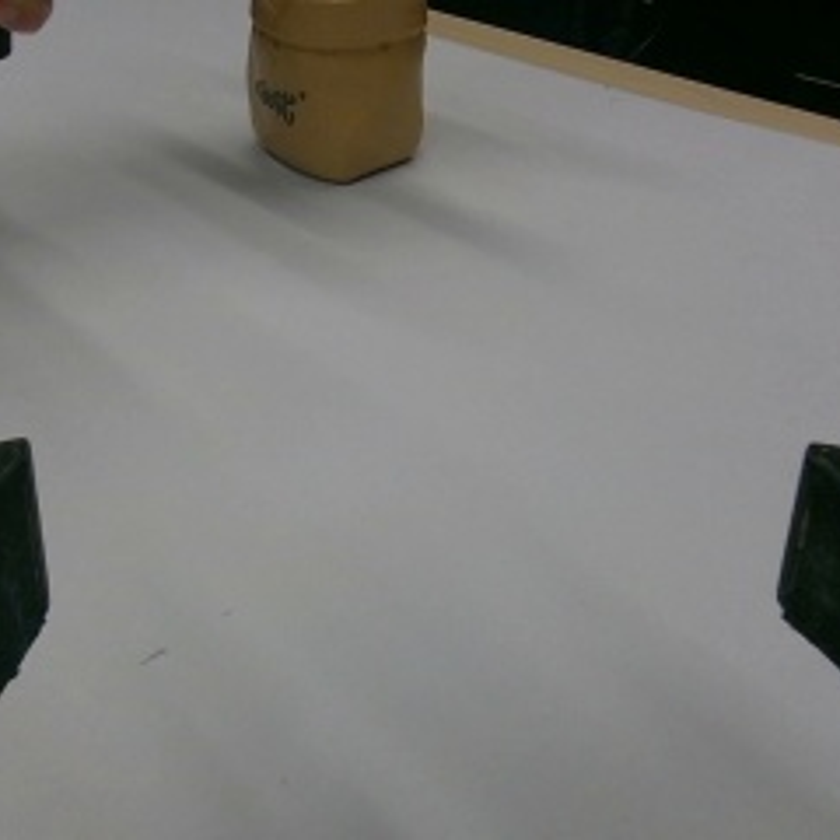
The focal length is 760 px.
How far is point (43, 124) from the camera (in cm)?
40.3
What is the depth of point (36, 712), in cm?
16.3
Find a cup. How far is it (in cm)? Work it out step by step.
Position in the image: (337, 82)
Edge pixels: (250, 92), (421, 92)
Span in the image = 421 - 250 = 171 px
Real span ≈ 7.6 cm
Depth = focal length · real span / span in the image = 760 · 7.6 / 171 = 33.8 cm
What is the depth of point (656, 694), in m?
0.162
